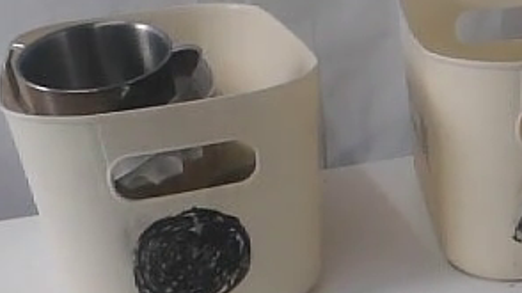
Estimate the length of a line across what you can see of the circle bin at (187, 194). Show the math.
Actual span ≈ 16.0 cm
Edge pixels: (34, 197), (319, 137)
Span in the image = √((319 − 34)² + (197 − 137)²) = 291 px
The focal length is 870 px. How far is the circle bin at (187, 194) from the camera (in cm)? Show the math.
Distance from the camera = focal length × actual span ÷ span in the image = 870 × 16.0 ÷ 291 = 47.8 cm
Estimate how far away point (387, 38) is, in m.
0.769
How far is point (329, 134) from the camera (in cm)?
79.8
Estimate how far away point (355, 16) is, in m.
0.755
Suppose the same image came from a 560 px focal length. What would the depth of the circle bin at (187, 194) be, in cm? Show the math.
Distance from the camera = focal length × actual span ÷ span in the image = 560 × 16.0 ÷ 291 = 30.8 cm
